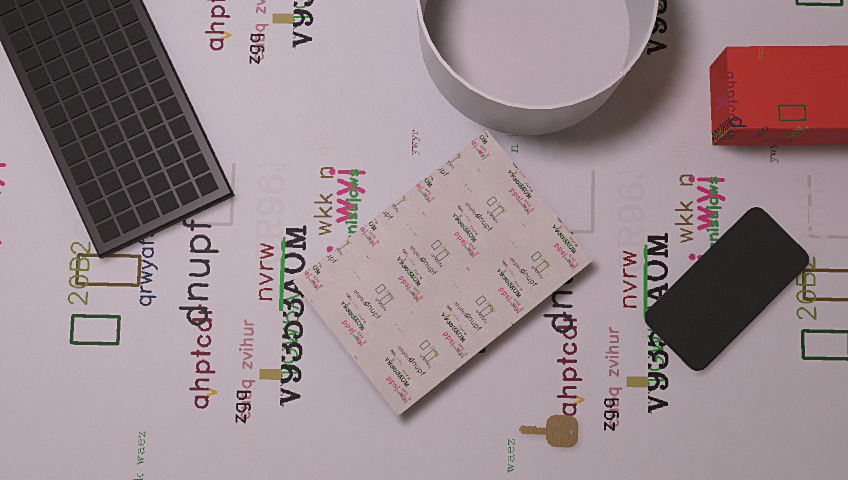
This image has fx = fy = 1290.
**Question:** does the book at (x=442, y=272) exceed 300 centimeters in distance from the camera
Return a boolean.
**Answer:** False

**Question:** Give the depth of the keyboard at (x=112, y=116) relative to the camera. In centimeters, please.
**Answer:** Estimated at 114.7 centimeters.

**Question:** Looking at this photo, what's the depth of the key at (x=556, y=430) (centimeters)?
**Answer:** It's 112.6 centimeters away.

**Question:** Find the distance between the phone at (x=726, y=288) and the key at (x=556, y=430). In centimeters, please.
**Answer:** Somewhere around 19.5 centimeters.

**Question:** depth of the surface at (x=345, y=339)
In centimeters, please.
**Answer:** Maybe 111.6 centimeters.

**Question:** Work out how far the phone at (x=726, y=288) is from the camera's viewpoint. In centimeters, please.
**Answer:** Looks like 113.7 centimeters.

